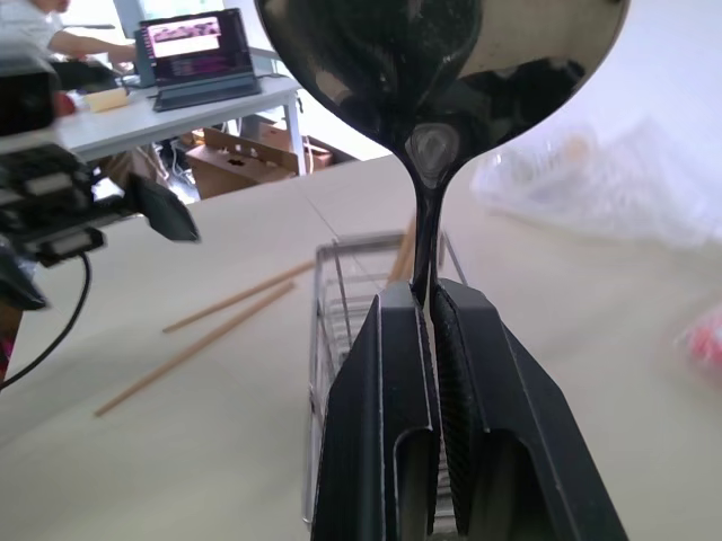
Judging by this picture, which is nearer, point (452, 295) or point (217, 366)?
point (452, 295)

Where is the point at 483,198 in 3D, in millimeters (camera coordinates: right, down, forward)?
(180, -100, 620)

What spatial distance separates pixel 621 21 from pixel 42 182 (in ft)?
0.862

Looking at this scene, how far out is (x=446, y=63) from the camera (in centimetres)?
9.6

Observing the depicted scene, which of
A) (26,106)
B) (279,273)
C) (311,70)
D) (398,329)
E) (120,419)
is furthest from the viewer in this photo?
(279,273)

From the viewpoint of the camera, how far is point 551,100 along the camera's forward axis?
3.88 inches

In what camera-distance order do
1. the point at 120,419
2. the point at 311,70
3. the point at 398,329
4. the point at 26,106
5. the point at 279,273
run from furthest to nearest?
the point at 279,273 > the point at 120,419 > the point at 26,106 > the point at 311,70 > the point at 398,329

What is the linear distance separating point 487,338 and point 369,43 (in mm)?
68

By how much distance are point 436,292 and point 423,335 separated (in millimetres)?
24

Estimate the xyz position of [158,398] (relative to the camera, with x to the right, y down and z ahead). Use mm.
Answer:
(-177, 116, 400)

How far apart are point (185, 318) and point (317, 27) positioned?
0.436m

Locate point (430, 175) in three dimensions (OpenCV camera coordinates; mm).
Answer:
(17, -22, 102)

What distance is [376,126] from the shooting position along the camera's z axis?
4.02 inches

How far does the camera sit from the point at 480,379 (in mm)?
64

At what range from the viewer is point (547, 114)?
100mm

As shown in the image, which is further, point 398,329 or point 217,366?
point 217,366

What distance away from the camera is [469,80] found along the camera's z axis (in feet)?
0.319

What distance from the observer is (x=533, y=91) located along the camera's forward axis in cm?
9.8

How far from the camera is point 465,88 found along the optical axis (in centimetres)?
9.8

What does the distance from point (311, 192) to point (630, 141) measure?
0.446 m

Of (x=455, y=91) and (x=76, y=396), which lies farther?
(x=76, y=396)

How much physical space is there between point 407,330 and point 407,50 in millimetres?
62

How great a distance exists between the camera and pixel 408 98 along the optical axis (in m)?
0.099
